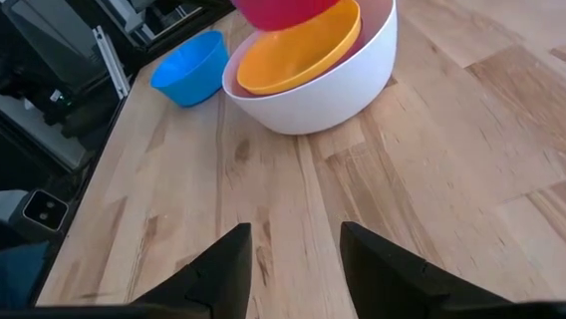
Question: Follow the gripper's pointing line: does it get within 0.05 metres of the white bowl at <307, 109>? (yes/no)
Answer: yes

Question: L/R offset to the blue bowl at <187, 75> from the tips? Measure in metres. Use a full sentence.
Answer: The horizontal offset in the image from the tool tip to the blue bowl at <187, 75> is 0.109 metres left.

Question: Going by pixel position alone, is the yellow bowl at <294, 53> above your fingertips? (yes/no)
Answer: Yes.

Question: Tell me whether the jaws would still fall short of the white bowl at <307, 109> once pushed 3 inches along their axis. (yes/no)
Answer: yes

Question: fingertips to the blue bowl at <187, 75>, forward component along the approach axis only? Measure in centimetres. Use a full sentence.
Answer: The axial distance from the jaws to the blue bowl at <187, 75> is 32.5 centimetres.

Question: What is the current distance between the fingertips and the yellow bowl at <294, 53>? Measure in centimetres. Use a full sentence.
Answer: Measured from the fingertips, the yellow bowl at <294, 53> is 26.9 centimetres away.

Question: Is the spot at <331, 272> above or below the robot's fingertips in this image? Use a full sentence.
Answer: The spot at <331, 272> appears below the robot's fingertips in the image.

